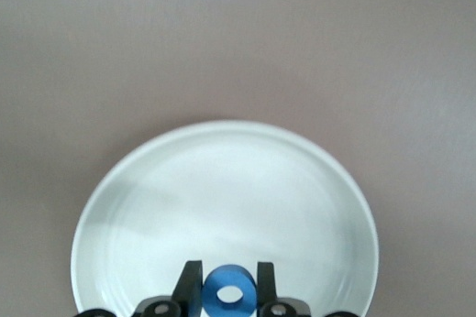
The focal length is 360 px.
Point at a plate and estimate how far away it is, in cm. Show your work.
Pixel: (218, 193)
Edges: (79, 220), (372, 220)
Size in the image = 372 - 79 = 293 px
Real size ≈ 18.4 cm
Depth = focal length · real size / size in the image = 360 · 18.4 / 293 = 22.6 cm
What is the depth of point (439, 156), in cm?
25.2
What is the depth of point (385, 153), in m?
0.248
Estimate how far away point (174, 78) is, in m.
0.228
